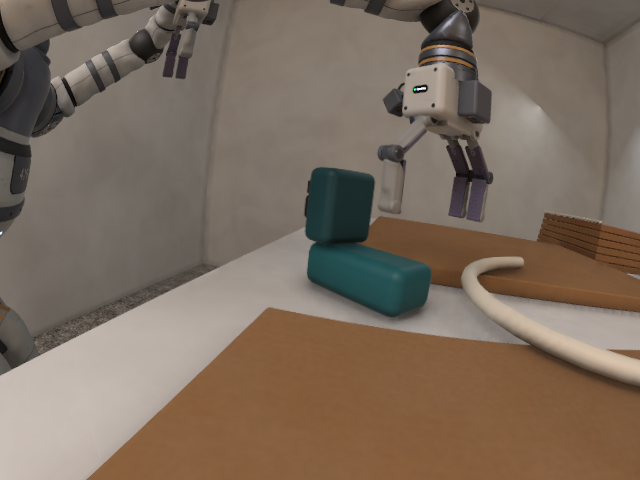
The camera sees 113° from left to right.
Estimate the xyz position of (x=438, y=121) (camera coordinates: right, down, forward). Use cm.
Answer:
(11.3, -11.3, 28.2)

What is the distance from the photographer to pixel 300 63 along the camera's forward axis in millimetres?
2504

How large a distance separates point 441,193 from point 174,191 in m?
2.12

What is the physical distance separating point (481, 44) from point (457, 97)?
2.71 meters

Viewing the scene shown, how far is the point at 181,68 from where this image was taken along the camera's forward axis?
1.703ft

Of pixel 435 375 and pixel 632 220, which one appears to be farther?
pixel 632 220

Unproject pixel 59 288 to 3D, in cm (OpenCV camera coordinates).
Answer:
(-143.6, 26.7, 137.9)

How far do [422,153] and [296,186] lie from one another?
1.06 m

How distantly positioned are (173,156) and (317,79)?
1.33m

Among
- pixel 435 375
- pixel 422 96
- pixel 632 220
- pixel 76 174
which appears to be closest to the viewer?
pixel 435 375

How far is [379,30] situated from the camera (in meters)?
2.32

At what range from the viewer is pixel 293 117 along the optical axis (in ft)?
8.51

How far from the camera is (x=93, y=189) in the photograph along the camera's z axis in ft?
5.12

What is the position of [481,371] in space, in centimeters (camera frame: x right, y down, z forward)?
(11.7, 9.5, 20.2)

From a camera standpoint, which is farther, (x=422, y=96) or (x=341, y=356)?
(x=422, y=96)

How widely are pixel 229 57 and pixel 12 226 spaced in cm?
234.6

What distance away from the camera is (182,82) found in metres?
2.17

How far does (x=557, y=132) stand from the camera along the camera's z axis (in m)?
2.14

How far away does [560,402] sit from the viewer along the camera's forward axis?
0.16 meters

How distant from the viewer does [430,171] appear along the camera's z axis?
2437mm

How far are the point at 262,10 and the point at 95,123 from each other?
1.94 meters

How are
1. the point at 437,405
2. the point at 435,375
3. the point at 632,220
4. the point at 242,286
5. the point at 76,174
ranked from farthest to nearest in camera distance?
the point at 632,220, the point at 76,174, the point at 242,286, the point at 435,375, the point at 437,405

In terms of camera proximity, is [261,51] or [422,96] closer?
[422,96]
